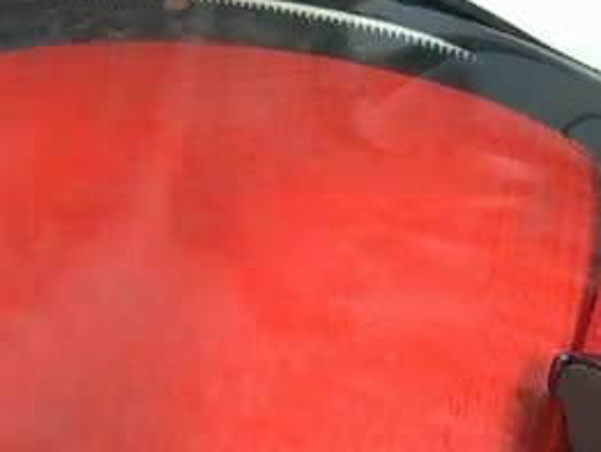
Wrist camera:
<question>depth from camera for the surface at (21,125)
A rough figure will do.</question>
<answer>Depth: 6 inches.</answer>
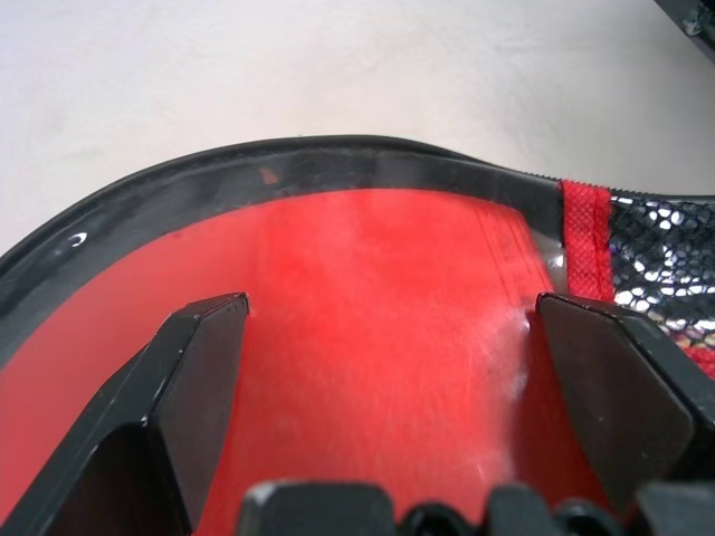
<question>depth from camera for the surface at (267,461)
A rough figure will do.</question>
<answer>Depth: 4 inches.</answer>
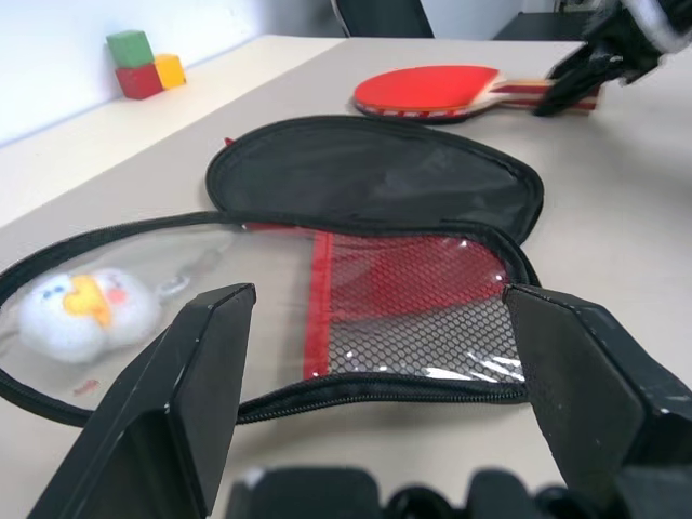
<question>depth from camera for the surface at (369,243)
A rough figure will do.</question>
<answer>Depth: 10 inches.</answer>
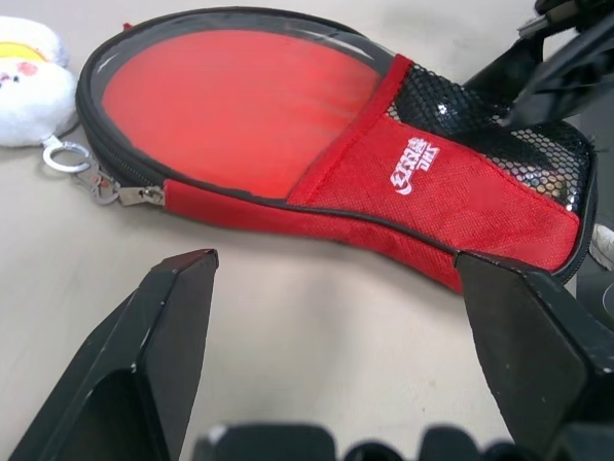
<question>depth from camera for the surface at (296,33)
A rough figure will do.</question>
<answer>Depth: 10 inches.</answer>
